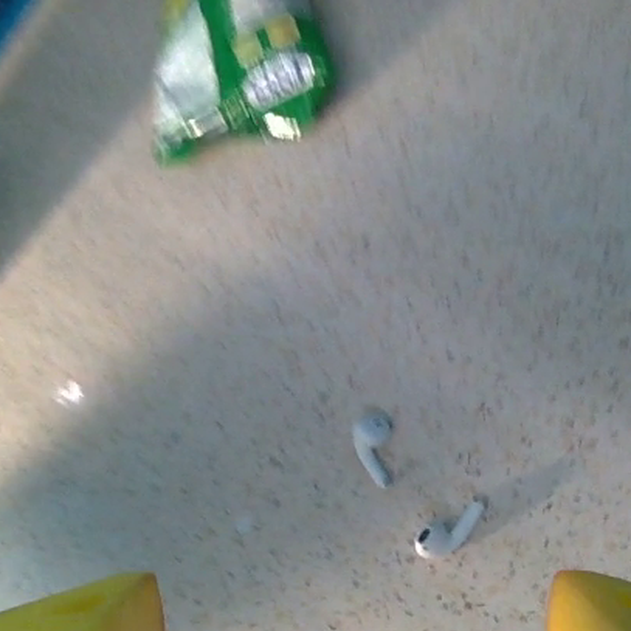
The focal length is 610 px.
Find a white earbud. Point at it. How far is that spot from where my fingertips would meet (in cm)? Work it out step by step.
Where the fingertips would meet: at (353, 603), depth: about 9.3 cm
White earbud: at (371, 430), depth: about 26.8 cm
Forward = object depth - fingertip depth = 26.8 - 9.3 = 17.5 cm
Right of the fingertips: about 1.0 cm
Down from the fingertips: about -1.2 cm
Straight-line distance = sqrt(forward^2 + right^2 + down^2) = sqrt(17.5^2 + 1.0^2 + (-1.2)^2) = 17.6 cm
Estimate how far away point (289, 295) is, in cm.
32.0
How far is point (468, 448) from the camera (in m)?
0.258
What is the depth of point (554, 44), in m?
0.309
